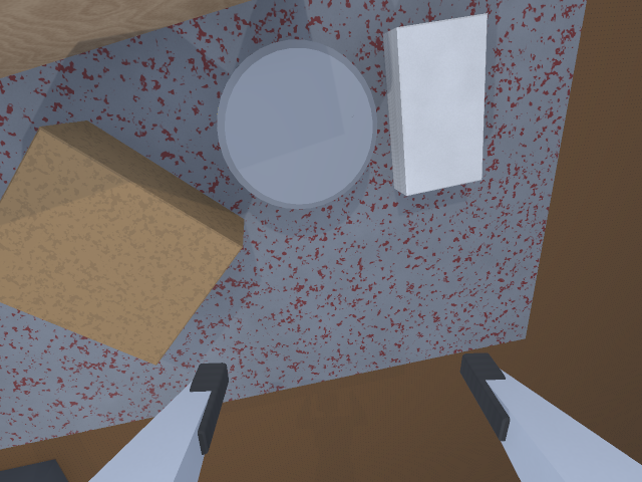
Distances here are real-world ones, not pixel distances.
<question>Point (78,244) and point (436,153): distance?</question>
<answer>200 millimetres</answer>
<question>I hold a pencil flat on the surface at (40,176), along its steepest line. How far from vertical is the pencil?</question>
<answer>90°</answer>
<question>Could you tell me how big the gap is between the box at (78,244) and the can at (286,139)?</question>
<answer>23 millimetres</answer>
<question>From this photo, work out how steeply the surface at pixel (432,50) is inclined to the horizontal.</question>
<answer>0°</answer>
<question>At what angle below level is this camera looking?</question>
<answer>65°</answer>
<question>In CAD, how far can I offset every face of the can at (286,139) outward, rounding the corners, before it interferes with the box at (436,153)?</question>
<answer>18 millimetres</answer>
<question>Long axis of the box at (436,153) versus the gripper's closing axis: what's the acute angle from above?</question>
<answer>82°</answer>
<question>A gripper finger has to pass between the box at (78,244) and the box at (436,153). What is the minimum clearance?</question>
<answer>103 millimetres</answer>
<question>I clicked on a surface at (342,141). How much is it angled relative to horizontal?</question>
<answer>0°</answer>
